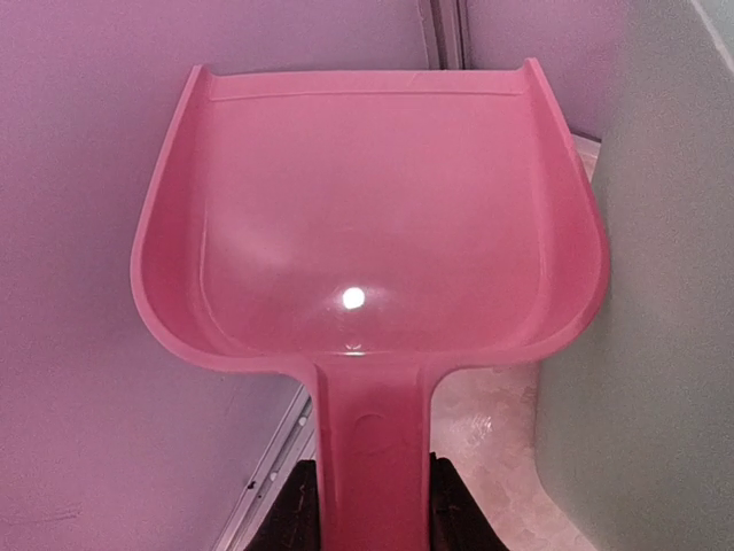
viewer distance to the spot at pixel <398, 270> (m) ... 0.13
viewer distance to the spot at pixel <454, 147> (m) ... 0.14
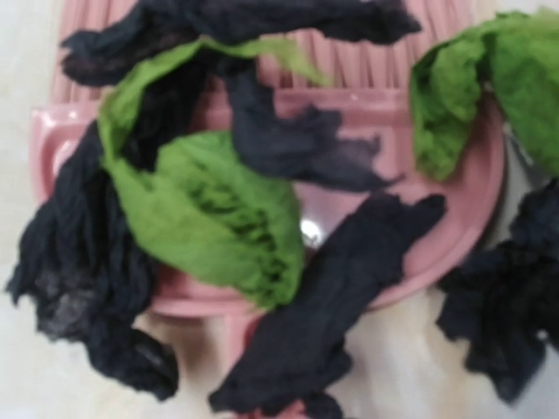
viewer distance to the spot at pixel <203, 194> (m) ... 0.09
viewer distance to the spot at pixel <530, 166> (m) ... 0.11
